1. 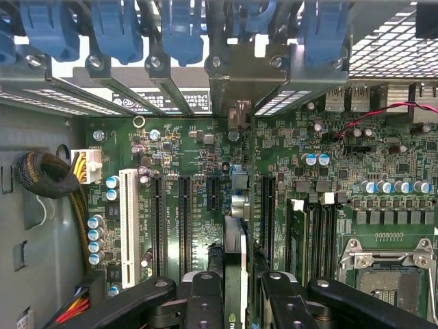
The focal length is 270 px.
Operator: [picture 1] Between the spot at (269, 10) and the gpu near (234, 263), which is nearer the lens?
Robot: the spot at (269, 10)
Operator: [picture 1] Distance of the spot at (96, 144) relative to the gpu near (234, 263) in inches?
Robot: 5.4 in
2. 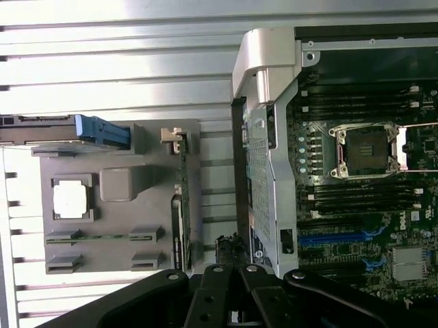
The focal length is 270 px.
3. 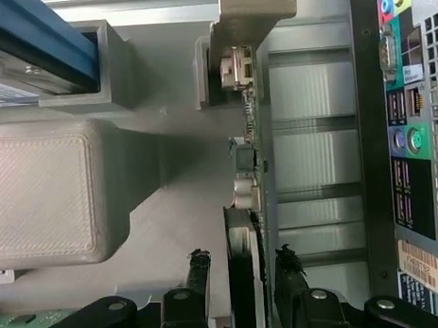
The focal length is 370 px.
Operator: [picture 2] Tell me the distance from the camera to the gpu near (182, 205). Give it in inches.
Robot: 11.7 in
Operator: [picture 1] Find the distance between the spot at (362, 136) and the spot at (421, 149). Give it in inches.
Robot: 2.0 in
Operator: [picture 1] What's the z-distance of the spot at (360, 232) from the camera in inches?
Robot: 8.1 in
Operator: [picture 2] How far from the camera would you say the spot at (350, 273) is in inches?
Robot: 14.5 in
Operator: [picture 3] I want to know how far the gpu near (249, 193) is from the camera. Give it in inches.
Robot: 5.5 in
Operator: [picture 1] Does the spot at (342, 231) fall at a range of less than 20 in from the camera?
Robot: yes
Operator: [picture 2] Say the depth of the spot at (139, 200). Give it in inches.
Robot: 14.6 in
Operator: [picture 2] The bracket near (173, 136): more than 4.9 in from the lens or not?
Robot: yes
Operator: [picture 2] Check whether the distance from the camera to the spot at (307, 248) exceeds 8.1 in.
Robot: yes
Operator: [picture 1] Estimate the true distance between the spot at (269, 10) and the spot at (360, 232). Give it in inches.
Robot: 7.3 in
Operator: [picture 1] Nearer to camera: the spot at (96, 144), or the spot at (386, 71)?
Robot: the spot at (386, 71)
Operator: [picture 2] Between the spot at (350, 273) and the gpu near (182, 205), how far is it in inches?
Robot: 10.1 in
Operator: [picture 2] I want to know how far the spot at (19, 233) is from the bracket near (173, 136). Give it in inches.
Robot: 11.6 in
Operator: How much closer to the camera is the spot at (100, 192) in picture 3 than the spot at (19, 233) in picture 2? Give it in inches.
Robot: 11.9 in
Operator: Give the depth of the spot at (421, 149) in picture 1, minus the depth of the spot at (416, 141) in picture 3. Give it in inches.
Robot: 1.2 in
